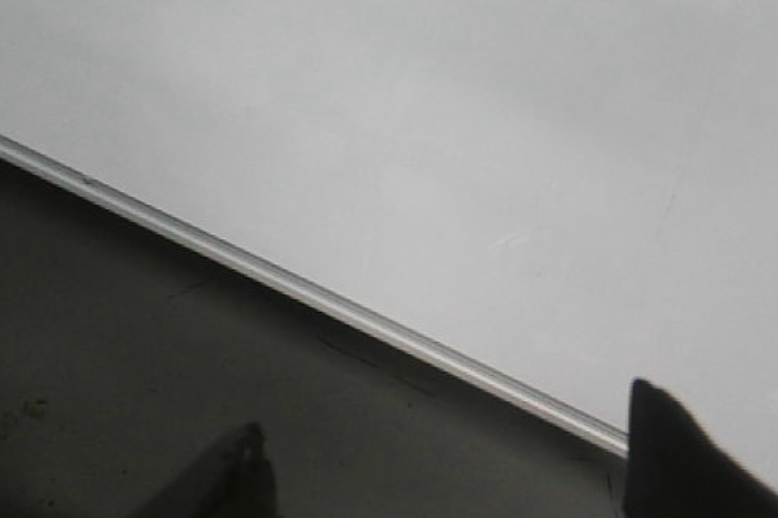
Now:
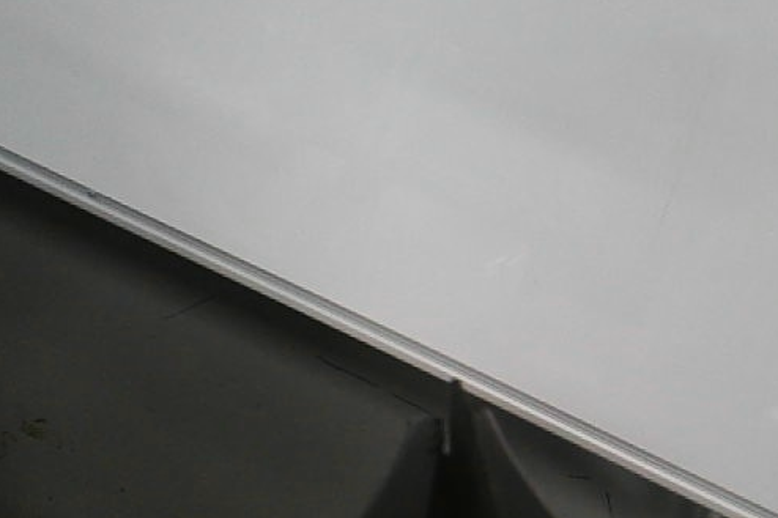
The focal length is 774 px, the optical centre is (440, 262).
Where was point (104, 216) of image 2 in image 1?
[102, 203]
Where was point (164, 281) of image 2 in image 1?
[165, 262]
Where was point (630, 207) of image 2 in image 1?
[635, 198]
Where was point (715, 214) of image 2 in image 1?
[722, 206]
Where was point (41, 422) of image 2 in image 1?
[43, 403]
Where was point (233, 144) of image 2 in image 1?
[232, 130]
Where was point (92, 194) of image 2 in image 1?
[89, 180]
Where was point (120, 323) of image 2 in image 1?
[121, 305]
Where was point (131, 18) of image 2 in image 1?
[126, 1]
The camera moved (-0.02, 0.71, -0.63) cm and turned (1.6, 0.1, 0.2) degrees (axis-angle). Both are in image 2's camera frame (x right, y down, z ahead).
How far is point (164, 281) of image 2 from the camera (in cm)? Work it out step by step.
Same point in image 1: (165, 262)
Lens distortion: small
With the camera's turn undone = (165, 262) rotated by (-1.6, -0.1, -0.2) degrees = (163, 285)
Disparity in y = 285 − 281 = 4 px, too small to triangulate
Estimated depth ≈ 126.9 cm
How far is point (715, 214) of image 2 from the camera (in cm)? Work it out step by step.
Same point in image 1: (722, 206)
Lens distortion: small
With the camera's turn undone = (722, 206) rotated by (-1.6, -0.1, -0.2) degrees = (720, 227)
Disparity in y = 227 − 214 = 13 px
Pixels from centre = 227 − 262 = -35 px
Depth = (focal length × move down − pixels from centre × move ahead) ÷ disparity = (774 × 0.71 − (-35) × (-0.63)) ÷ 13 = (549.54 − 22.05) ÷ 13 = 527.49 ÷ 13 = 40.6 cm
